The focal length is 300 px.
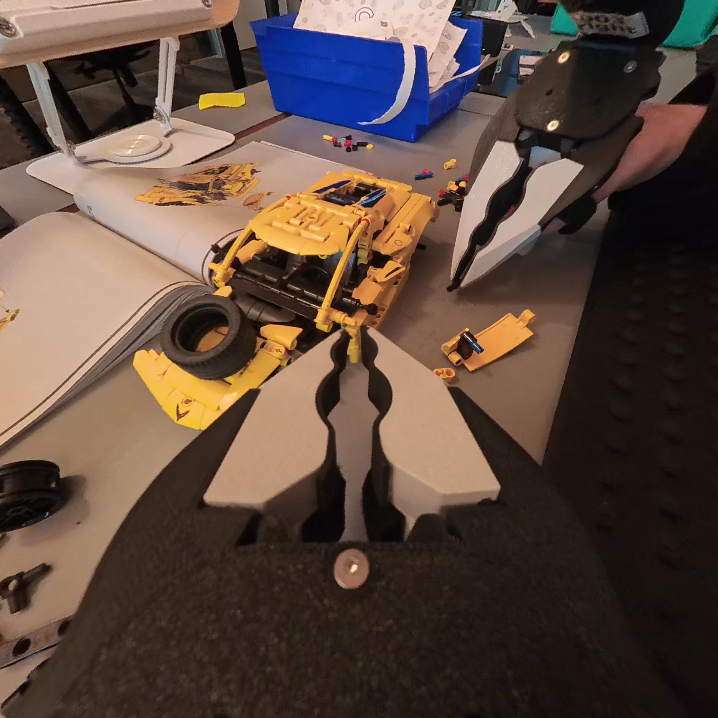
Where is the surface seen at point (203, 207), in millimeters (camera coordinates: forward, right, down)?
(281, -145, -141)

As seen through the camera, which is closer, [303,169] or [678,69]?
[303,169]

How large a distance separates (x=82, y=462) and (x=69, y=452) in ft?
0.04

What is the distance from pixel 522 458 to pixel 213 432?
0.258ft

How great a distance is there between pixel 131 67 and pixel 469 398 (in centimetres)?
404.9

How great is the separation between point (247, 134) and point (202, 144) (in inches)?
2.78

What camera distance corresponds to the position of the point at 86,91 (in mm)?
2577

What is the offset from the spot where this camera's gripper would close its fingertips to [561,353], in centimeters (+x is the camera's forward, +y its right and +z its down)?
(7.1, 15.0, 1.0)

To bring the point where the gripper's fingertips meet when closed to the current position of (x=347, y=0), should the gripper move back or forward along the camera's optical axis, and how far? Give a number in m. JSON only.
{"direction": "forward", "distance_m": 0.302}

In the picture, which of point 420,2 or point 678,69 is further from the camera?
point 678,69

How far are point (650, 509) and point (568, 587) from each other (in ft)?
0.47

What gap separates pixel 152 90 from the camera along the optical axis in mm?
2401

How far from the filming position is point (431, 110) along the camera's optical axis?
0.41 meters

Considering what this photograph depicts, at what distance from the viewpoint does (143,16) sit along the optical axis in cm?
28.3

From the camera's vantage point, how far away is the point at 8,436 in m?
0.18

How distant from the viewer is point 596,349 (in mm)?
206

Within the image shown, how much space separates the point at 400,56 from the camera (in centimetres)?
36.6

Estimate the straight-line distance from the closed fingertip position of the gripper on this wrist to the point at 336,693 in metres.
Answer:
0.13

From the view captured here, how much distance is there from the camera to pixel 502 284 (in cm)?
26.7

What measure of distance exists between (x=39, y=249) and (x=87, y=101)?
350.7 centimetres

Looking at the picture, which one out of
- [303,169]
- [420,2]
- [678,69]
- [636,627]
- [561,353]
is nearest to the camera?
[636,627]

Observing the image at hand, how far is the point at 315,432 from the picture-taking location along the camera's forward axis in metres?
0.08

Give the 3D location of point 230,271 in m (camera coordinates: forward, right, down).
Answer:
(0.207, -0.089, -0.060)

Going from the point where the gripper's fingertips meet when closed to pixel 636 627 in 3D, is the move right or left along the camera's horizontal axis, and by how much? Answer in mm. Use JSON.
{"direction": "right", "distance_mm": 110}

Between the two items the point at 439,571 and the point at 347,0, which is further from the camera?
the point at 347,0

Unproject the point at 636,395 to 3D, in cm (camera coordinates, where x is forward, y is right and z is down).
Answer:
(18.0, 16.6, 2.2)

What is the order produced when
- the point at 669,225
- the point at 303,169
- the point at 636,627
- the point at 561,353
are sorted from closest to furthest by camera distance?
the point at 636,627, the point at 561,353, the point at 669,225, the point at 303,169
